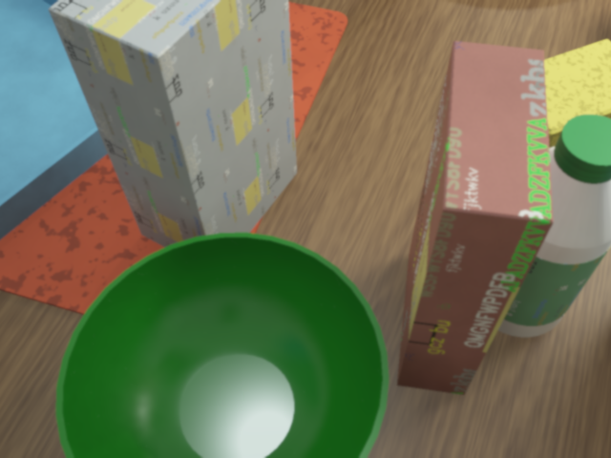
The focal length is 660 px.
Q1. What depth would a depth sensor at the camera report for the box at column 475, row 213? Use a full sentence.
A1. The camera is separated from the box at column 475, row 213 by 9.0 inches.

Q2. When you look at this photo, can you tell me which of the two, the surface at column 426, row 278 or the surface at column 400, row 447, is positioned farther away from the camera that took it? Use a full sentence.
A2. Depth comparison of the surface at column 426, row 278 and the surface at column 400, row 447: the farther is the surface at column 400, row 447.

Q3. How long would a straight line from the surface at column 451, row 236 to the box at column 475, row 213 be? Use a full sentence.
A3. The box at column 475, row 213 lies at a distance from the surface at column 451, row 236 of about 0.7 inches.

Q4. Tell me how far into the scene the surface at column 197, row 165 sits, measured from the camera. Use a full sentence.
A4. In camera coordinates, the surface at column 197, row 165 has a depth of 13.0 inches.

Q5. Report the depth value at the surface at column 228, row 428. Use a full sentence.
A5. From where the picture was taken, the surface at column 228, row 428 is about 13.9 inches away.

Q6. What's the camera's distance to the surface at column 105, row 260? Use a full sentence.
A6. The depth of the surface at column 105, row 260 is 16.5 inches.

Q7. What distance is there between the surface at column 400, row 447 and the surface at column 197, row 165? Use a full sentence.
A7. A straight line from the surface at column 400, row 447 to the surface at column 197, row 165 would be 7.2 inches long.

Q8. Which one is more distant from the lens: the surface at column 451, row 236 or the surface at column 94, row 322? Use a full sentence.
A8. Depth comparison of the surface at column 451, row 236 and the surface at column 94, row 322: the farther is the surface at column 94, row 322.

